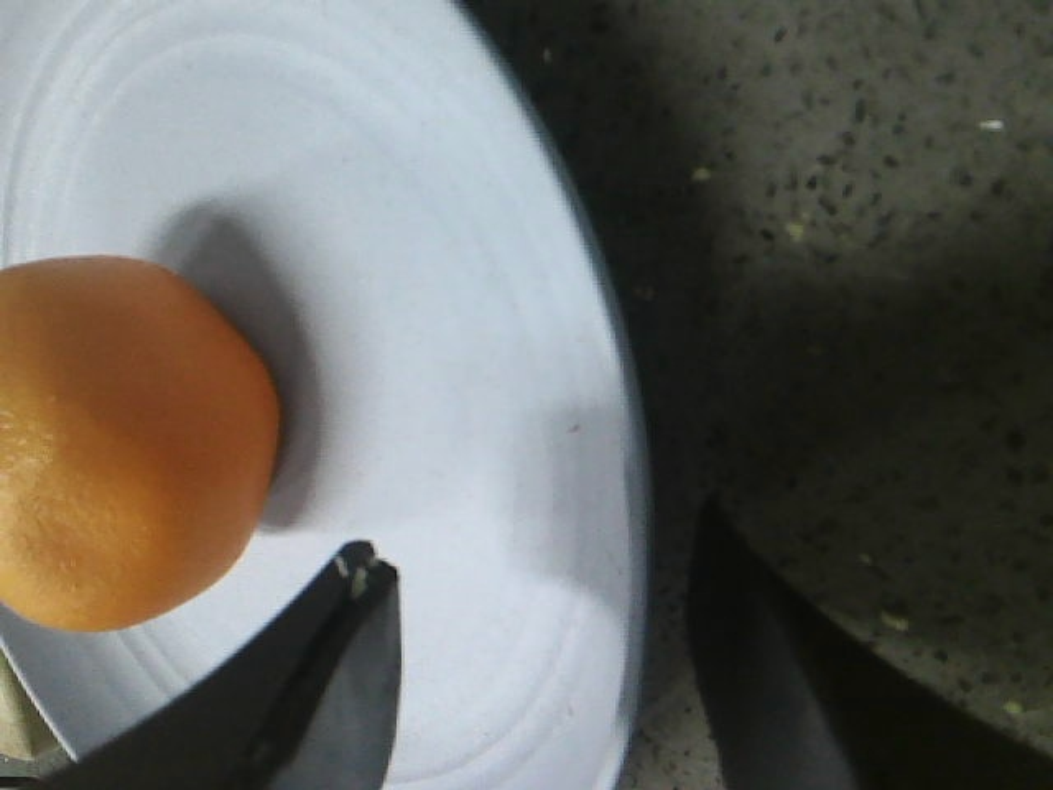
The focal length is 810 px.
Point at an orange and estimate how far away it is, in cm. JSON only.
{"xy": [140, 404], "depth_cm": 14.7}
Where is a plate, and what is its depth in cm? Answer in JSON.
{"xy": [338, 163], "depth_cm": 16.1}
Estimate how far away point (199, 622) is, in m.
0.227
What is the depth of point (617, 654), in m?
0.131
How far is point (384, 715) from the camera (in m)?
0.107
